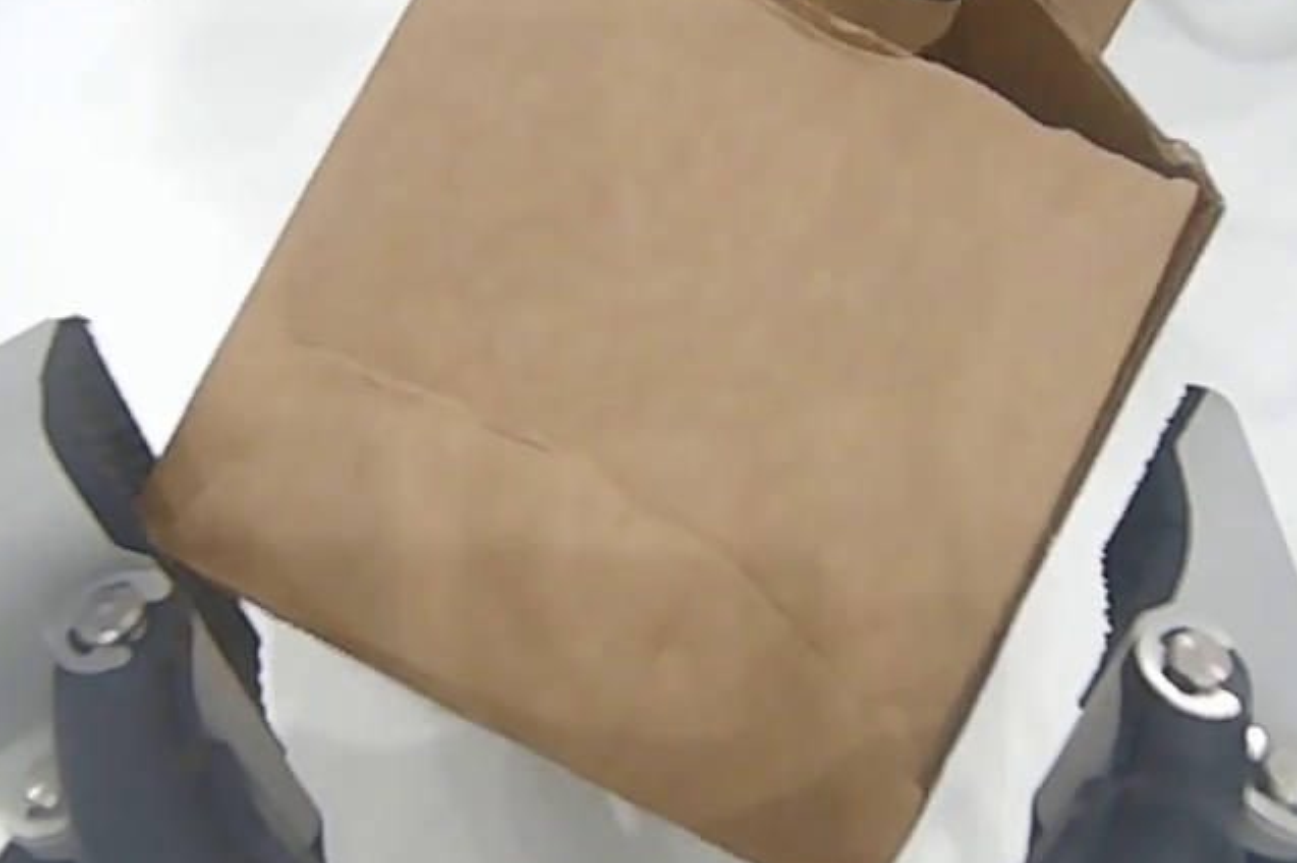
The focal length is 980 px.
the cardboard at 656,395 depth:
9.6 cm
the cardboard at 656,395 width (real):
8.2 cm
